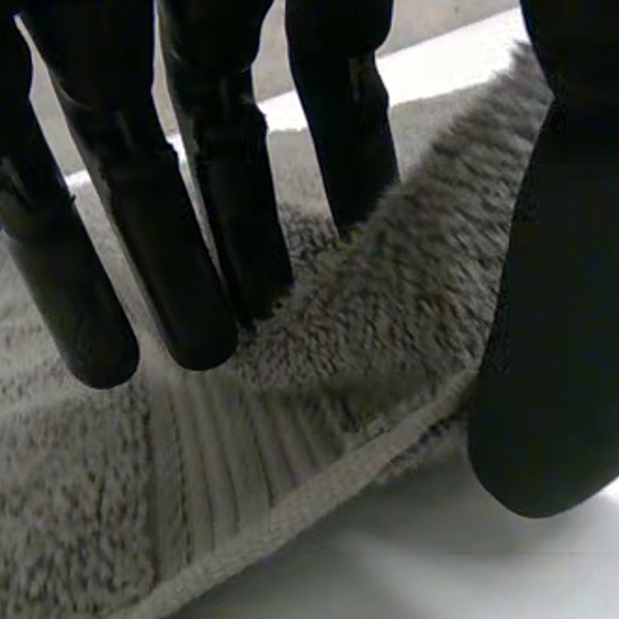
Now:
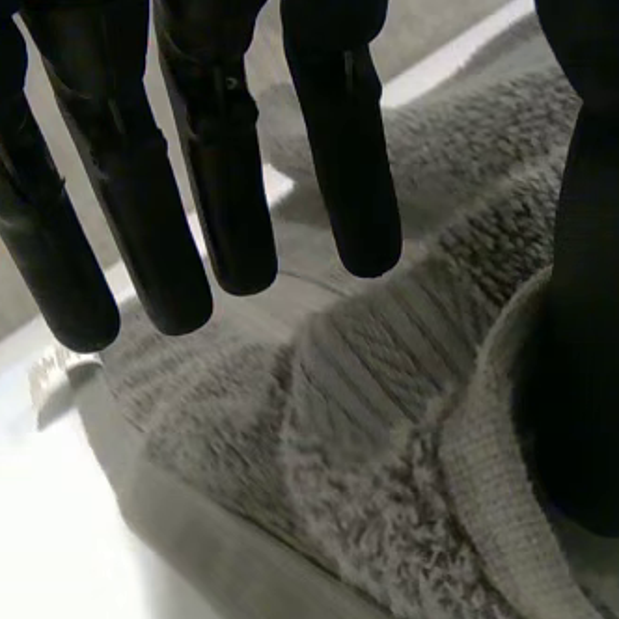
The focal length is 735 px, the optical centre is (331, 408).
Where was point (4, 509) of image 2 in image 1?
out of view
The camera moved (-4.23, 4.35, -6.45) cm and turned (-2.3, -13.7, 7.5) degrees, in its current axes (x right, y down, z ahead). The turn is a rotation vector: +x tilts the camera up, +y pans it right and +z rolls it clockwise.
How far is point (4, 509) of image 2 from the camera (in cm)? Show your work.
Match in image 1: out of view, so can't triangulate
Estimated depth: about 29.4 cm
